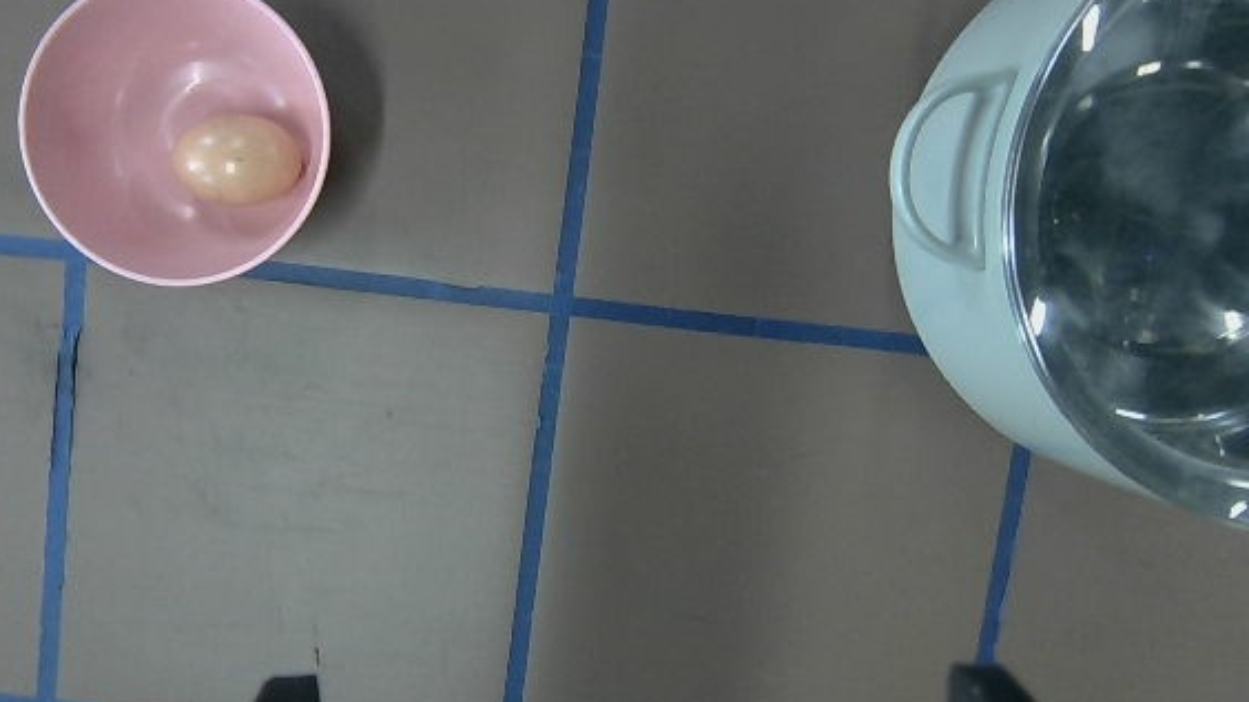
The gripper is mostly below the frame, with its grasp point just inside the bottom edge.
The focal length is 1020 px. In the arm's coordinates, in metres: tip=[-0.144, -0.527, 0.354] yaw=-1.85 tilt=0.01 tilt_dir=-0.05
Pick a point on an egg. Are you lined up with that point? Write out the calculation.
Egg: pixel (238, 158)
Where the gripper would land: (572, 371)
Gap right in the image ~ -0.152 m
Gap up in the image ~ 0.104 m
Image right, in the arm's axes = (cos(yaw), sin(yaw)) = (cos(-1.85), sin(-1.85)) = (-0.276, -0.961)
Image up, in the arm's axes = (-sin(yaw), cos(yaw)) = (0.961, -0.276)
Move = gap right * image right + gap up * image up = -0.152 * (-0.276, -0.961) + 0.104 * (0.961, -0.276) = (0.142, 0.117) m
New position = tip + move = (-0.144, -0.527) + (0.142, 0.117) = (-0.002, -0.410) m
Distance to move = sqrt(0.142**2 + 0.117**2) = 0.184 m
Lined up (within 0.02 m)? 0.184 >= 0.02, so no
